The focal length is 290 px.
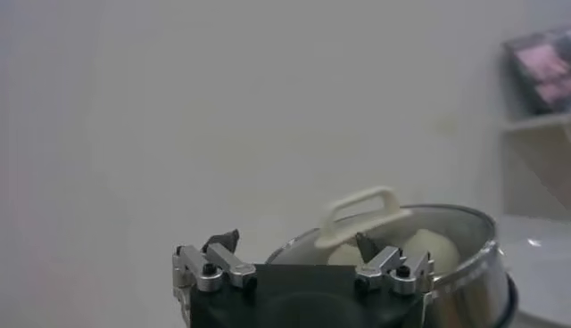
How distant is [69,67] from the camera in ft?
1.889

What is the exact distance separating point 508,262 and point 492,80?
0.573 metres

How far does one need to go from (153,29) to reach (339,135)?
47.9cm

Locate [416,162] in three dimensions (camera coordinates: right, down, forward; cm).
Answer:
(35.4, -0.7, 80.2)

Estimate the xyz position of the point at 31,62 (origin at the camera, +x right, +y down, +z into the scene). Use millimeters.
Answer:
(-492, -197, 560)

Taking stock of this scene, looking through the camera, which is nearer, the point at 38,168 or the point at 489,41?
the point at 38,168

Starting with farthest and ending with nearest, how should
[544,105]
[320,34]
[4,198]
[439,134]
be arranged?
[544,105]
[439,134]
[320,34]
[4,198]

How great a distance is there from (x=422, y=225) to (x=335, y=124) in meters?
0.353

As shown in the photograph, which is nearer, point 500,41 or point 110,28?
point 110,28

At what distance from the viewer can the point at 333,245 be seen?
1.532 ft

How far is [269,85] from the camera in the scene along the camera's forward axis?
684 millimetres

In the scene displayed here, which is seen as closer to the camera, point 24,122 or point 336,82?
point 24,122

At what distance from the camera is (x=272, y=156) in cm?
68.8

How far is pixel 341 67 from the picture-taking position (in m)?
0.739

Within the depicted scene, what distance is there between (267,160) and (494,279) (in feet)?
1.585

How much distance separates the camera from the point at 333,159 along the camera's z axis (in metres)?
0.731

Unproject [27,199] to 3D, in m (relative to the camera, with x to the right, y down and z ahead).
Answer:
(-0.506, 0.066, 0.566)

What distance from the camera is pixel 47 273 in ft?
1.895

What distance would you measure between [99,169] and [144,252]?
19.6cm

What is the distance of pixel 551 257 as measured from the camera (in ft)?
2.024

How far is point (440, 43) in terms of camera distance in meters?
0.855

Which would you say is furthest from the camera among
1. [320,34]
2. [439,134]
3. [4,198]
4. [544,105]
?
[544,105]

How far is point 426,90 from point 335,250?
0.584 m
